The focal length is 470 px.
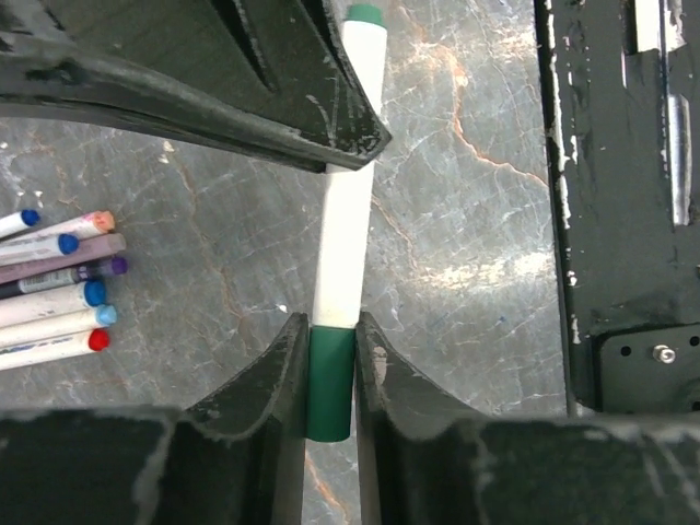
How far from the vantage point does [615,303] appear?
27.8 cm

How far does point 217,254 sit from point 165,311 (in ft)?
0.150

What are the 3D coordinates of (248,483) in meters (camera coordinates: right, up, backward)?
(-0.011, -0.024, -0.052)

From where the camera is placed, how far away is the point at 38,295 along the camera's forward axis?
0.839 ft

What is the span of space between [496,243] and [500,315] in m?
0.043

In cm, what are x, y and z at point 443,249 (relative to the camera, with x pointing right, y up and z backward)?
(5.3, 0.7, -27.3)

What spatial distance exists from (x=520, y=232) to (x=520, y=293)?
3.6 centimetres

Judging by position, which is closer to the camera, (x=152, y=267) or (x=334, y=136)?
(x=334, y=136)

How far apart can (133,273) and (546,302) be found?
0.787 feet

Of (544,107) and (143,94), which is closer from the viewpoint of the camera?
(143,94)

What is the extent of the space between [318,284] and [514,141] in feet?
0.607

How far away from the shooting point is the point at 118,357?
0.901 feet

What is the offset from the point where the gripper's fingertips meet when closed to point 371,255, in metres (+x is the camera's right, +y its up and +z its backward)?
(0.018, 0.023, -0.122)

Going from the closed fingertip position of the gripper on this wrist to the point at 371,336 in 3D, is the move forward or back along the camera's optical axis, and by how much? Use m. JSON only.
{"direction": "back", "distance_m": 0.030}

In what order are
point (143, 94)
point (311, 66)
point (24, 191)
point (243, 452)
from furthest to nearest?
point (24, 191) → point (311, 66) → point (143, 94) → point (243, 452)

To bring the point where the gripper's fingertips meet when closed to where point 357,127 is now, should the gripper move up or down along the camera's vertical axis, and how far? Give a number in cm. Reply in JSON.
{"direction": "up", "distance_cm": 5.4}

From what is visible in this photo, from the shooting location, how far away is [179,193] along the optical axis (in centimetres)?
26.3

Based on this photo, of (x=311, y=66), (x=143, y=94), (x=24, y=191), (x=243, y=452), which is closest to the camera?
(x=243, y=452)

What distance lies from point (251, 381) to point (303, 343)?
26mm

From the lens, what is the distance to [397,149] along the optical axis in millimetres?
264

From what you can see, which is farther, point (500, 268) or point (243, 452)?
point (500, 268)

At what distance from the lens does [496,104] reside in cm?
26.2

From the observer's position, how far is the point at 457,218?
27.0 cm

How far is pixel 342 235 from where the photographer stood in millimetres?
127

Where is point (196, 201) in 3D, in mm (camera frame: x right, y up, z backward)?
(-87, 34, -264)

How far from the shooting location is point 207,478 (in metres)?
0.045

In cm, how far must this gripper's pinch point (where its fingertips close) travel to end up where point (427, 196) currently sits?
14.1
